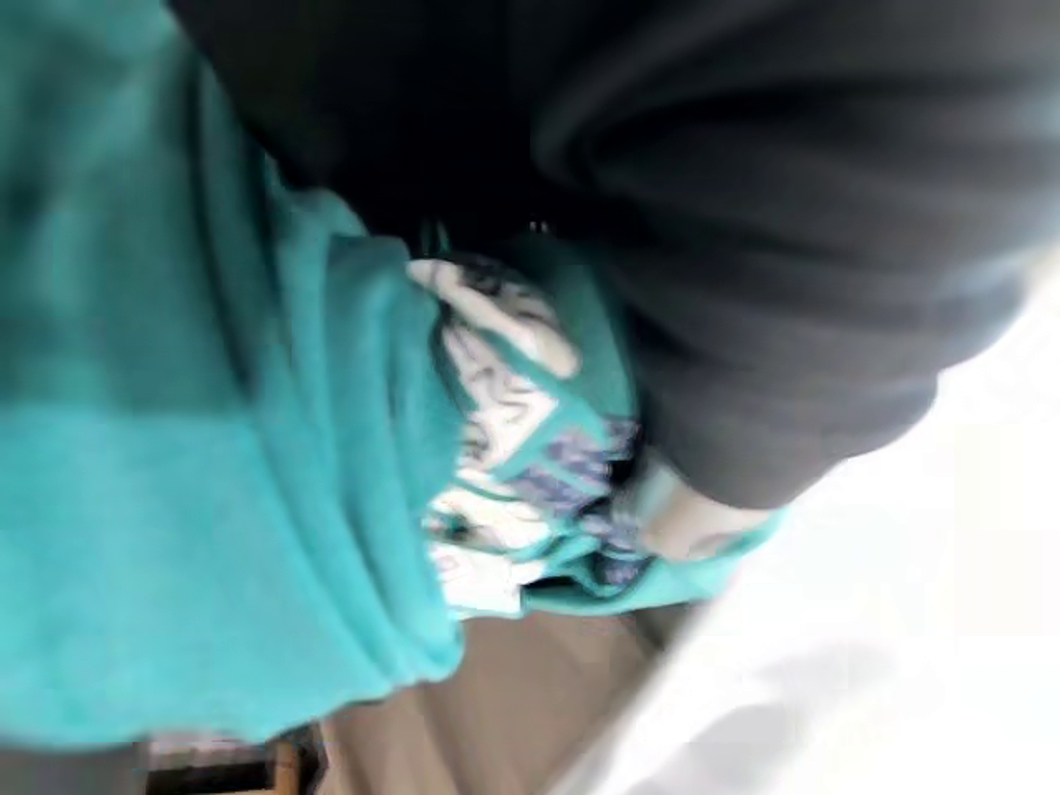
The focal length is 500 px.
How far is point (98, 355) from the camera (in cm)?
6.4
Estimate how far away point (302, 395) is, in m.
0.073
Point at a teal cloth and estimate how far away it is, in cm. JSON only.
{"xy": [229, 418], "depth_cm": 7.0}
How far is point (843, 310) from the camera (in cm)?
6.4
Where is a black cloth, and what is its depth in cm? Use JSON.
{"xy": [812, 183], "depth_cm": 5.5}
